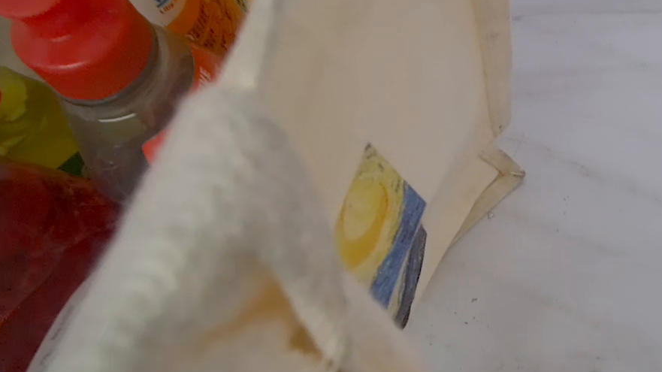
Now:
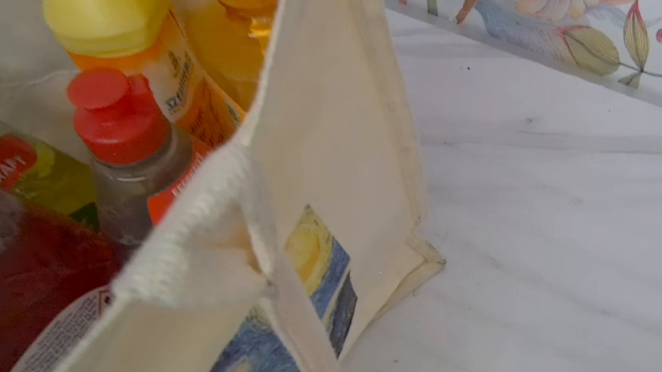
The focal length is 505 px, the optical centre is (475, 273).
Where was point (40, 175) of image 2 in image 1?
[12, 116]
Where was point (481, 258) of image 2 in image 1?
[567, 166]
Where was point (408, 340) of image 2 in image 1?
[486, 274]
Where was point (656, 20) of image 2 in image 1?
out of view
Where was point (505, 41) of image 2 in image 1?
out of view
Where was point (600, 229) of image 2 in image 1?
out of view
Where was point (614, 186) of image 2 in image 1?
out of view
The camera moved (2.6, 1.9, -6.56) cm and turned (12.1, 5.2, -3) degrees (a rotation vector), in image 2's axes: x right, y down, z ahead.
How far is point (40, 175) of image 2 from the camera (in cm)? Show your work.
In image 1: (12, 116)
Lens distortion: small, but non-square pixels can throw off triangulation
Depth by eye ≈ 23.9 cm
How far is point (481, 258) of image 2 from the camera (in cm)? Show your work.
In image 1: (567, 166)
Lens distortion: small, but non-square pixels can throw off triangulation
Depth by eye ≈ 40.4 cm
